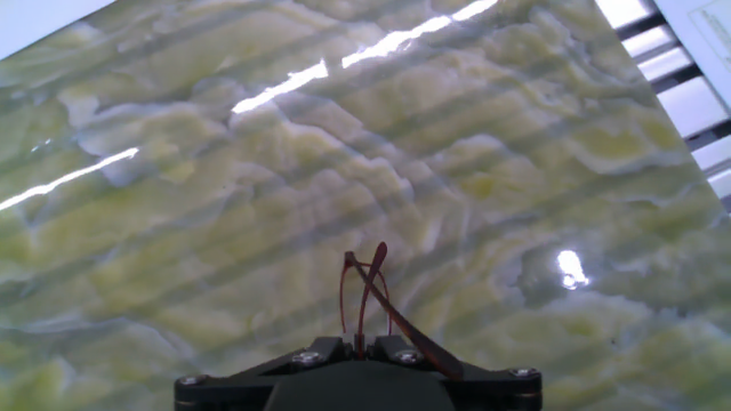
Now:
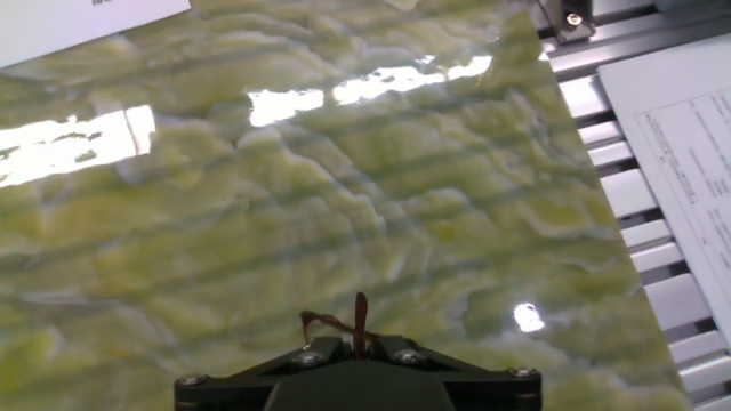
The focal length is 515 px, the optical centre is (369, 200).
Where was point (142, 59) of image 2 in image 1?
[110, 45]
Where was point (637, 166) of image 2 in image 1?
[700, 73]
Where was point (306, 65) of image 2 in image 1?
[293, 20]
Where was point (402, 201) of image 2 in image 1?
[427, 158]
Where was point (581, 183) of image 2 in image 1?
[636, 103]
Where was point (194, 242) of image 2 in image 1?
[199, 241]
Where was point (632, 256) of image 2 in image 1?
[709, 180]
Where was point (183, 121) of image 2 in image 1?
[165, 107]
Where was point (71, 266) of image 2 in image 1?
[68, 288]
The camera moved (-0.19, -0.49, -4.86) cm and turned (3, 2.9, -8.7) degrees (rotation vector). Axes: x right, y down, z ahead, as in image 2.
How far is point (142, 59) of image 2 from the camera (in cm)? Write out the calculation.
Same point in image 1: (110, 45)
Lens distortion: small
Without the rotation = (110, 45) rotated by (-3, -2.9, 8.7) degrees = (106, 31)
Shift in x = 106 - 142 = -36 px
Pixels from centre = 106 - 369 = -263 px
Depth = (focal length · move right - pixels from centre · move ahead) / shift = (515 · (-0.19) - (-263) · (-4.86)) / (-36) = (-97.85 - 1278.18) / (-36) = -1376.03 / (-36) = 38.2 cm
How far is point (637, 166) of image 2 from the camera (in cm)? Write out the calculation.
Same point in image 1: (700, 73)
Lens distortion: small
Without the rotation = (700, 73) rotated by (-3, -2.9, 8.7) degrees = (674, 152)
Shift in x = 674 - 637 = 37 px
Pixels from centre = 674 - 369 = 305 px
Depth = (focal length · move right - pixels from centre · move ahead) / shift = (515 · (-0.19) - 305 · (-4.86)) / 37 = (-97.85 - (-1482.3)) / 37 = 1384.45 / 37 = 37.4 cm
